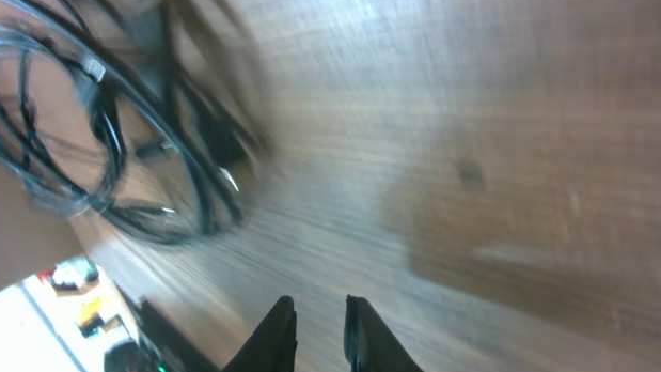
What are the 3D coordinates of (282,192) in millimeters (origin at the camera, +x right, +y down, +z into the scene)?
(-17, 3, 125)

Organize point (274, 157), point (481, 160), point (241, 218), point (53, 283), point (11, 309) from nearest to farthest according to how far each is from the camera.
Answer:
point (481, 160) < point (274, 157) < point (241, 218) < point (53, 283) < point (11, 309)

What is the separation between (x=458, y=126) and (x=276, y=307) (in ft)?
0.193

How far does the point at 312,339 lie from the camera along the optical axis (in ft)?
0.536

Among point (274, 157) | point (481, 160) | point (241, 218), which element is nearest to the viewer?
point (481, 160)

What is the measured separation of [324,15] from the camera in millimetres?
81

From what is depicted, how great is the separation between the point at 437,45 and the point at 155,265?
0.340 m

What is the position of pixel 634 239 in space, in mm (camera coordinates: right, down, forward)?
(52, 9, 60)

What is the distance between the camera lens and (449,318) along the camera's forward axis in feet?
0.319

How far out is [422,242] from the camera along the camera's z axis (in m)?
0.092

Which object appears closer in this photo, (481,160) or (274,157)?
(481,160)

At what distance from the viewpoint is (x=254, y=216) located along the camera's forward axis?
0.148 meters

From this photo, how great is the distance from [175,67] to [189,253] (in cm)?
14.1

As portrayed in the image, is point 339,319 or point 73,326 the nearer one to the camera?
point 339,319

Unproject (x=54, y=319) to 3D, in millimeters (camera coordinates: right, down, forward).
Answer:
(-1621, 782, 1987)

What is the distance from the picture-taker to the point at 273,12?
9.0 centimetres

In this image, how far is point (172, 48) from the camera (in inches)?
5.21

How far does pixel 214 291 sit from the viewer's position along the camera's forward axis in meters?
0.237

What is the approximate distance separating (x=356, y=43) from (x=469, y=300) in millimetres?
70

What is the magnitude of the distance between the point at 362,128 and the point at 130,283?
1.740ft

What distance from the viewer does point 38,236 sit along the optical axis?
0.687 metres
